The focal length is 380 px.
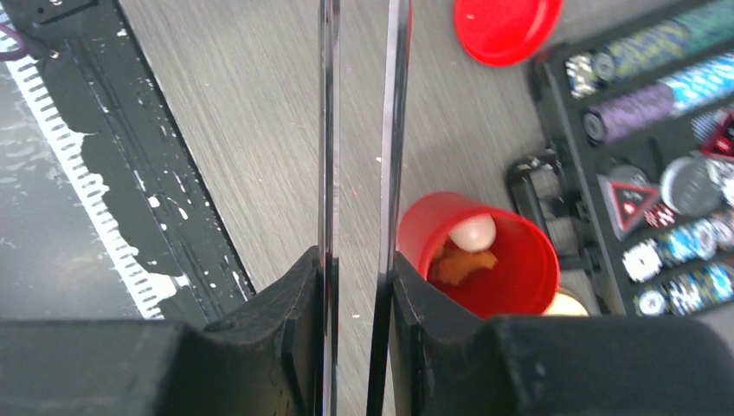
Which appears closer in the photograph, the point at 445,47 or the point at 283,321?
the point at 283,321

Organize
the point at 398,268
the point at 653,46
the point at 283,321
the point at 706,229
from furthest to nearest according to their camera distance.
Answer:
the point at 706,229 > the point at 653,46 > the point at 398,268 > the point at 283,321

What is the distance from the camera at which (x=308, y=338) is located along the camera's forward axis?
95mm

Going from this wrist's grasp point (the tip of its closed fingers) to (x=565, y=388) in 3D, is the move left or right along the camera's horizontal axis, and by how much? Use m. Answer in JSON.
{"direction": "right", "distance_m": 0.019}

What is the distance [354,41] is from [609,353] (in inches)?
16.45

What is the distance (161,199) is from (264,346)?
16.48 inches

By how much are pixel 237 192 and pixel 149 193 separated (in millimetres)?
97

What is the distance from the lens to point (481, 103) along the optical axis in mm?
415

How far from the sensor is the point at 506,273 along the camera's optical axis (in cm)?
36.1

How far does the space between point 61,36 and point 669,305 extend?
708 mm

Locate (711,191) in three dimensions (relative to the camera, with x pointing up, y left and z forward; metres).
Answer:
(0.021, -0.356, 0.378)

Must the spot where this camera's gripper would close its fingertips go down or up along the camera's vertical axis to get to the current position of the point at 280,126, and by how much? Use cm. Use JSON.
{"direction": "up", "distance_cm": 11.3}

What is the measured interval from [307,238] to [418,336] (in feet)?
1.215

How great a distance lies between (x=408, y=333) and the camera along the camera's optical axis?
0.241 feet

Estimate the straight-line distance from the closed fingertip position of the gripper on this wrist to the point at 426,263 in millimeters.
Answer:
154

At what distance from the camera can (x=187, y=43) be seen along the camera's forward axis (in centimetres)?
39.3

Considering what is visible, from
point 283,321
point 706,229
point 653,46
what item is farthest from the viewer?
point 706,229

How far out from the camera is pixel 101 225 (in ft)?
1.359

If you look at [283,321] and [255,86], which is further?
[255,86]

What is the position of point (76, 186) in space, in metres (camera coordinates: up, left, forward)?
(0.028, 0.314, 0.407)

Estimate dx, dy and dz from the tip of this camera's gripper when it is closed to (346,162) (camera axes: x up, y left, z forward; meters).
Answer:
(0.074, 0.015, 0.270)

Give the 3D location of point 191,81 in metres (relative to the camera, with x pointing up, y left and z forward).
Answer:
(0.141, 0.183, 0.399)

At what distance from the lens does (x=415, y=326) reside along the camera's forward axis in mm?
74

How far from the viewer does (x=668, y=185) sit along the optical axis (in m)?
0.378

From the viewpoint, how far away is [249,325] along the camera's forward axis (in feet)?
0.243

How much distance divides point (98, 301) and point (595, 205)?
55.8cm
